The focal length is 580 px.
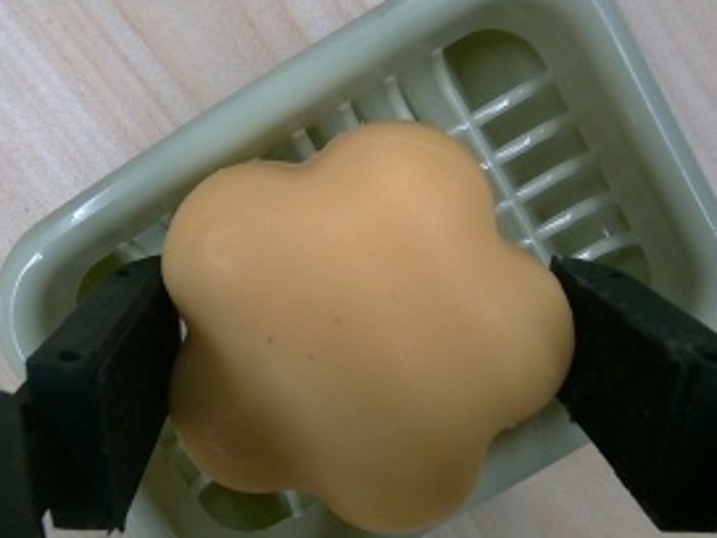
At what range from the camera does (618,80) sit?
100 millimetres

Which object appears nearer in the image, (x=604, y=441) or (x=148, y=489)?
(x=604, y=441)

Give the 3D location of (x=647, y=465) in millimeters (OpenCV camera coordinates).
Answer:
(36, 25, 76)

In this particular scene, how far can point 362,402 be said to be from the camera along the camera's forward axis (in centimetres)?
7.7

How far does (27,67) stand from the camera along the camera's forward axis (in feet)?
0.400

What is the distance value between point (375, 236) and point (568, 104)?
0.193ft

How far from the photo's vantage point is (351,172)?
0.077m

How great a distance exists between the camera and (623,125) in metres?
0.103

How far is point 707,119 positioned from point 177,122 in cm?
12.1

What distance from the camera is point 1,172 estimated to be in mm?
125

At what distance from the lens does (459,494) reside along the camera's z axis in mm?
81

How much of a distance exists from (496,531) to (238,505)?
6.7cm

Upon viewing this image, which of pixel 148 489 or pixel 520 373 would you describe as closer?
pixel 520 373

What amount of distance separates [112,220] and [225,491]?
0.204ft

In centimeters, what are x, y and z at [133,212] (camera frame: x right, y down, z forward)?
(-4.0, -1.0, 9.9)

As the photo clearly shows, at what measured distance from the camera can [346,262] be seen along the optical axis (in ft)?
0.246

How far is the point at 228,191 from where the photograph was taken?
76 millimetres

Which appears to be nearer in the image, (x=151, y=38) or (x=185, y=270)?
(x=185, y=270)

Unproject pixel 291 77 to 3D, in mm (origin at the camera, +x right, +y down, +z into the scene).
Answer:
(-11, -32, 96)

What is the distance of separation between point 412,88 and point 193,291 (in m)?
0.062

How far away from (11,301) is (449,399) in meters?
0.077
